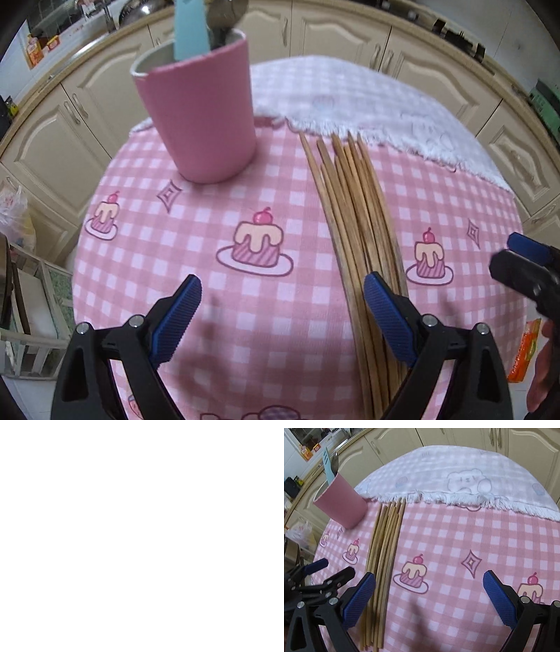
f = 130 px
farther from viewpoint the cup seen at [341, 507] vs point [510, 594]: The cup seen at [341, 507].
distance camera to the white fringed cloth seen at [461, 474]: 22.0cm.
depth at point [468, 503]: 18.6cm.
spatial distance the cup seen at [341, 507] to the white fringed cloth seen at [461, 474]: 24.1cm.
depth to point [331, 601]: 6.9cm.
point [456, 528] depth (from camera): 18.3cm.
farther of point [366, 543] and point [433, 589]: Point [366, 543].
sensor-to-point [486, 526] distance: 16.7cm.
